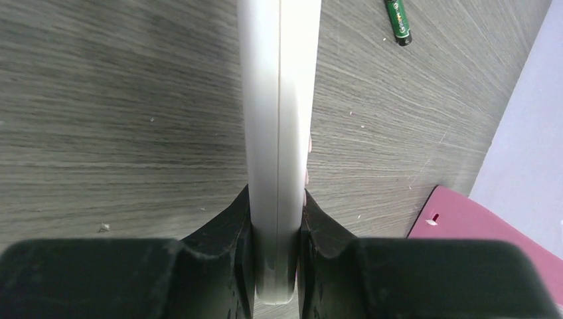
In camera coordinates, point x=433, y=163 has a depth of 35.2 centimeters.
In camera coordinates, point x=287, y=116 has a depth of 7.1 centimeters.
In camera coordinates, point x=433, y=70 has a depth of 27.2 centimeters.
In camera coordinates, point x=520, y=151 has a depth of 49.5 centimeters.
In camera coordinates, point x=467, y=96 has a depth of 35.3 centimeters.
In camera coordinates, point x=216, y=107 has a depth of 13.8 centimeters.
